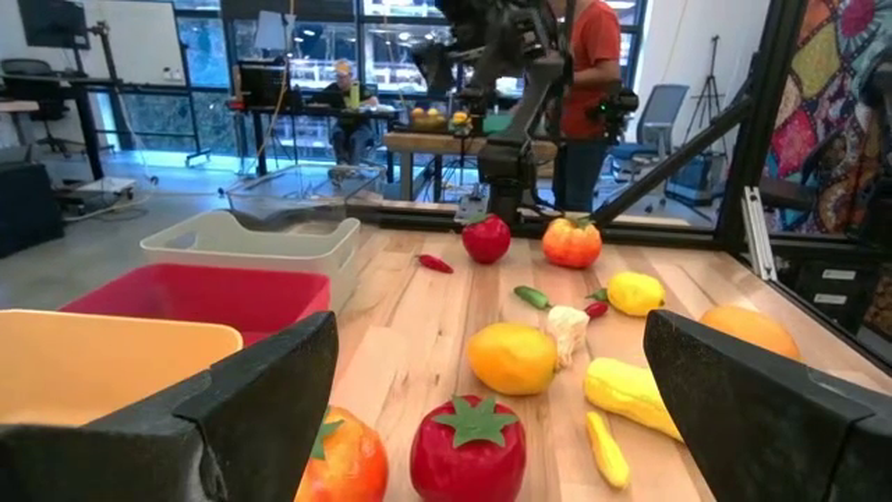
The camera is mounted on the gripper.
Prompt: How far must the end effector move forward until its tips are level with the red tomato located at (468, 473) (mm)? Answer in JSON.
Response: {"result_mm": 82}

